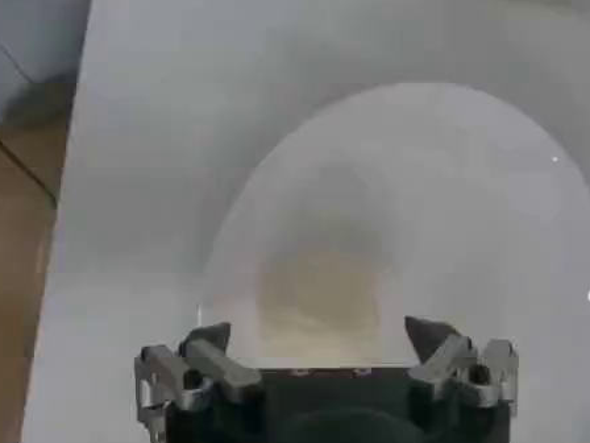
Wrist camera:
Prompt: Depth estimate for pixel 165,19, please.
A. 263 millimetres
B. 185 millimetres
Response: A.

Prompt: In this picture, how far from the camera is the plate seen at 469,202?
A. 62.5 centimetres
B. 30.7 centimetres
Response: B.

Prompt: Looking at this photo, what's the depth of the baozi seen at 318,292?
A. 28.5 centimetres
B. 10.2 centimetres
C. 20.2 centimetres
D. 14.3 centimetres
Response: A.

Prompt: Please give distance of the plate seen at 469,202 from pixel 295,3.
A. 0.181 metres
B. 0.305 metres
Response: A.

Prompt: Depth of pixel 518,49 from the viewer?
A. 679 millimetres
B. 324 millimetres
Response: B.

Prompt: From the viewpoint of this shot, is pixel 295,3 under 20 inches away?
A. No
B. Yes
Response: B.

